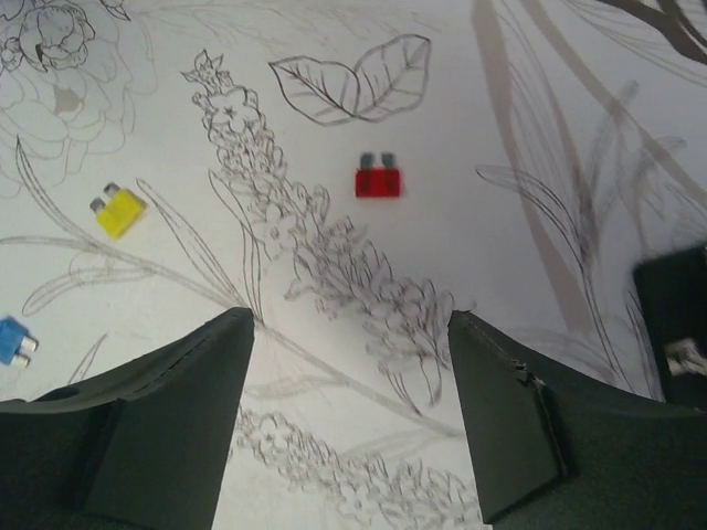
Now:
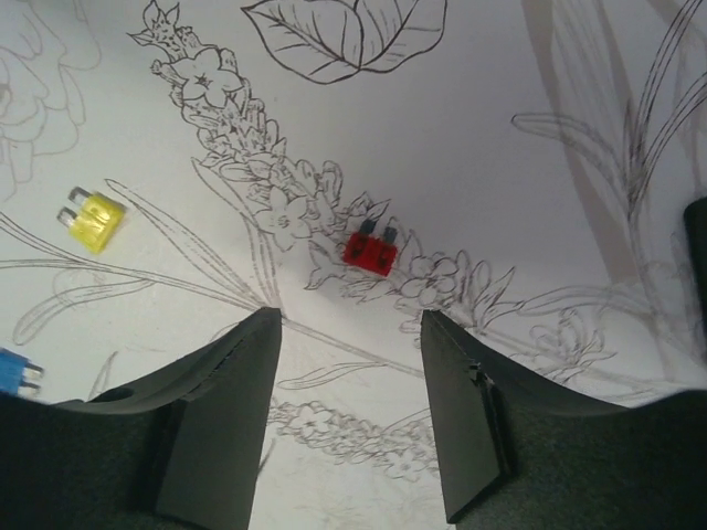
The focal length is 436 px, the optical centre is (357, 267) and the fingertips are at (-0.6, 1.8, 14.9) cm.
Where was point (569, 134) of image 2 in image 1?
[526, 188]
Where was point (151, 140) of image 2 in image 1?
[180, 152]
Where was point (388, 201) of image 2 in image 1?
[366, 226]
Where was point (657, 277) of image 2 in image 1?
[612, 331]
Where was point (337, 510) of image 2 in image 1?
out of view
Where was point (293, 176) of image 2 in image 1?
[288, 195]
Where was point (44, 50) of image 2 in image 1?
[117, 77]
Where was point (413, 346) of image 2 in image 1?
[377, 368]
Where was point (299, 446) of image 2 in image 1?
[255, 461]
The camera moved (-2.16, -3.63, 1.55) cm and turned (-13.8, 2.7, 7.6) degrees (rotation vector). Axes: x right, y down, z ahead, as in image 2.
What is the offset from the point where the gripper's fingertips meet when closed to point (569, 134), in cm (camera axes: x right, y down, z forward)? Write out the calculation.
In image 1: (526, 188)
Lens distortion: small
Without the rotation = (526, 188) rotated by (13.8, -2.7, -7.6) degrees = (496, 52)
Shift in y = 52 - 134 = -82 px
Pixels from centre = 52 - 267 = -215 px
Depth = (focal length × move down - pixels from centre × move ahead) / shift = (436 × (-3.63) - (-215) × 1.55) / (-82) = (-1582.68 - (-333.25)) / (-82) = -1249.43 / (-82) = 15.2 cm
Right of the camera = (x - centre x) × depth / focal length = (569 - 357) × 15.2 / 436 = 7.4 cm
Down from the camera = (y - centre y) × depth / focal length = (134 - 267) × 15.2 / 436 = -4.6 cm
Offset = (right, down, depth) - fingertips = (7.4, -4.6, 15.2) - (-0.6, 1.8, 14.9) = (8.0, -6.4, 0.3) cm
Would closing now pinch that exact spot? no
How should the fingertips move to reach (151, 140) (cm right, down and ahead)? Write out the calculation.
In image 1: (180, 152)
Lens distortion: small
Without the rotation = (180, 152) rotated by (13.8, -2.7, -7.6) degrees = (114, 56)
Shift in y = 56 - 140 = -84 px
Pixels from centre = 56 - 267 = -211 px
Depth = (focal length × move down - pixels from centre × move ahead) / shift = (436 × (-3.63) - (-211) × 1.55) / (-84) = (-1582.68 - (-327.05)) / (-84) = -1255.63 / (-84) = 14.9 cm
Right of the camera = (x - centre x) × depth / focal length = (151 - 357) × 14.9 / 436 = -7.0 cm
Down from the camera = (y - centre y) × depth / focal length = (140 - 267) × 14.9 / 436 = -4.3 cm
Offset = (right, down, depth) - fingertips = (-7.0, -4.3, 14.9) - (-0.6, 1.8, 14.9) = (-6.4, -6.1, 0.0) cm
Would closing now pinch that exact spot? no
